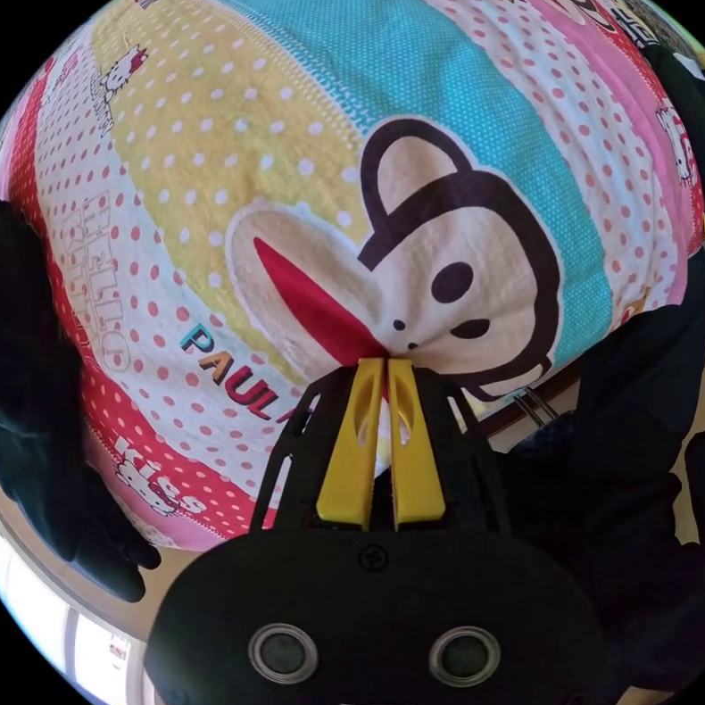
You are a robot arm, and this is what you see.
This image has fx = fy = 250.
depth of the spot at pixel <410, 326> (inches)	5.4
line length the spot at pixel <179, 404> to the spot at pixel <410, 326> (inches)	6.3
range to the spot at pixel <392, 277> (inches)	4.9
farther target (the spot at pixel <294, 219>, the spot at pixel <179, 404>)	spot at pixel <179, 404>
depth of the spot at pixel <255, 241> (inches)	4.6
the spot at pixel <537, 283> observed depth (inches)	4.7
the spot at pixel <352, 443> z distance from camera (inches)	3.2
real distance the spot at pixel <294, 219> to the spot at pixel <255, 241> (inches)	0.9
